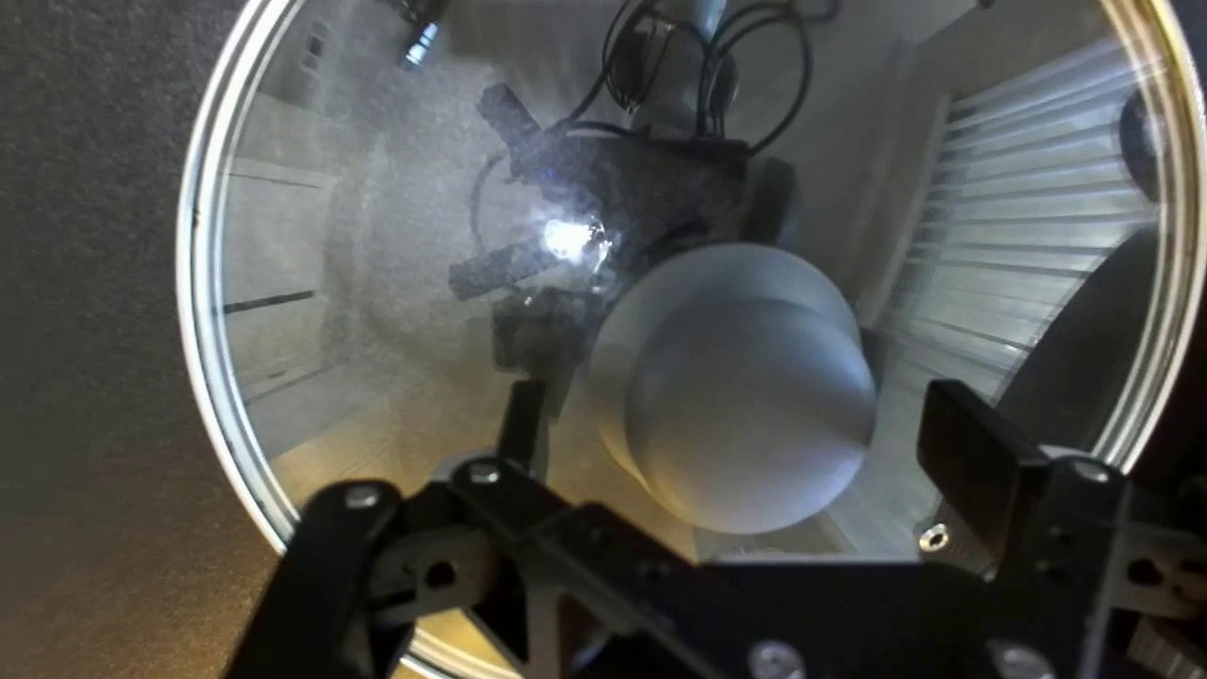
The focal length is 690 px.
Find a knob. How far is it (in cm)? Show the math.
Location: (750, 414)
Edge pixels: (625, 416), (873, 416)
Apparent size = 873 - 625 = 248 px
Actual size ~ 4.8 cm
Depth = focal length * actual size / apparent size = 690 * 4.8 / 248 = 13.4 cm
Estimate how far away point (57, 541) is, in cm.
20.5
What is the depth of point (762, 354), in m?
0.130
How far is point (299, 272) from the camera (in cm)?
18.3
